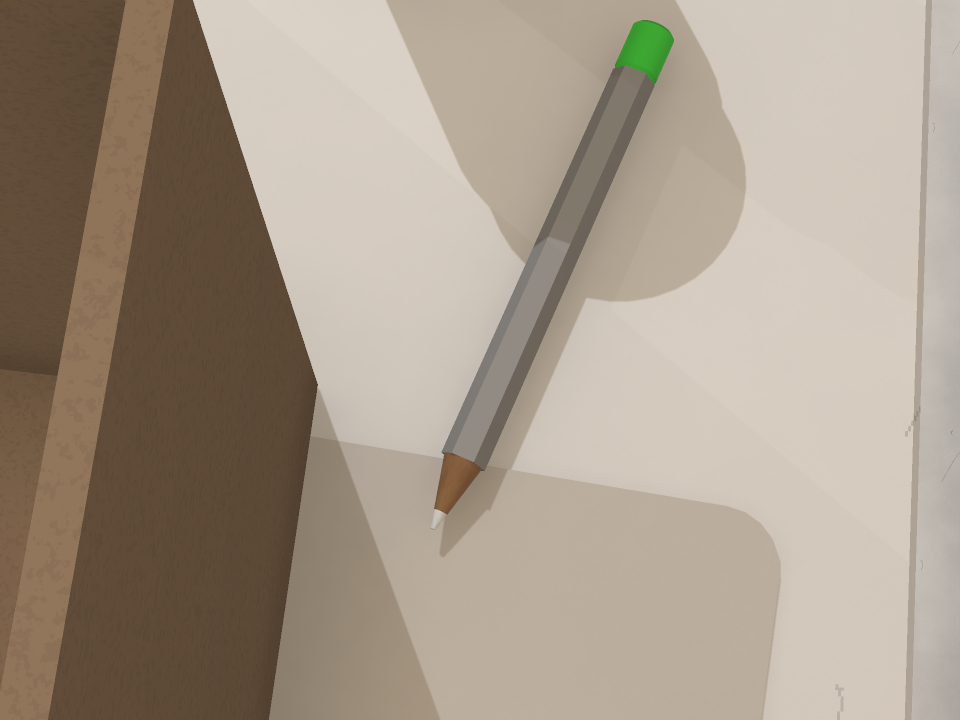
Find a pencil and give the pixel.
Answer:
(551, 263)

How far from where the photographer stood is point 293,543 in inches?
17.46

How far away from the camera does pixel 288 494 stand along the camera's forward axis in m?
0.423

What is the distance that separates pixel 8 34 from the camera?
0.842ft

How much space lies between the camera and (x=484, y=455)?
443mm

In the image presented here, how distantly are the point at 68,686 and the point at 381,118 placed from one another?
0.266 metres

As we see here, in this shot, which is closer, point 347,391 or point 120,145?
point 120,145

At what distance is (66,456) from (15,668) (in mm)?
25

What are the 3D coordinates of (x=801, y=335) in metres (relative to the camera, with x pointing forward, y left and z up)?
(0.460, -0.077, 0.006)

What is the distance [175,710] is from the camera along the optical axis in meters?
0.306

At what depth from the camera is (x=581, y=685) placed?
17.24 inches

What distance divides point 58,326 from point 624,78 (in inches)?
5.89

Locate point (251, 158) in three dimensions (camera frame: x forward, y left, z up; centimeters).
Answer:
(47.1, 5.6, 4.9)

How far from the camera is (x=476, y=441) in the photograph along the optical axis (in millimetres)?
442

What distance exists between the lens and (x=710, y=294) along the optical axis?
46.3cm

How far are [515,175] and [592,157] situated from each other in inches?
0.84

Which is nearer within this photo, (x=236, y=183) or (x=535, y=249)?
(x=236, y=183)

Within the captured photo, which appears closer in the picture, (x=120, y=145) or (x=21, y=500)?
(x=120, y=145)
